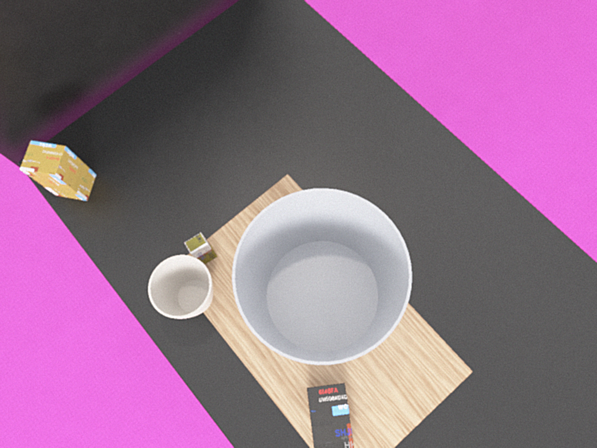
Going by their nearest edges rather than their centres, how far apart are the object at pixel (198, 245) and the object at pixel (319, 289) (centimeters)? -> 6.9 cm
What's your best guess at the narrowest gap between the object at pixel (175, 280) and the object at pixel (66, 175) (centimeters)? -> 19.3 cm
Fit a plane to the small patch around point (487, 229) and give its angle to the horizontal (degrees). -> 0°
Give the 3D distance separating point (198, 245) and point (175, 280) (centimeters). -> 7.2 cm
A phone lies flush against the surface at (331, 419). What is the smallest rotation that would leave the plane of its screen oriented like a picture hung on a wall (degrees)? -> 90°
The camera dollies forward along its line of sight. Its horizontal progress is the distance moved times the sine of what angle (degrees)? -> 18°
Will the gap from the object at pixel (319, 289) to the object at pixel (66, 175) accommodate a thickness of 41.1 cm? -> no
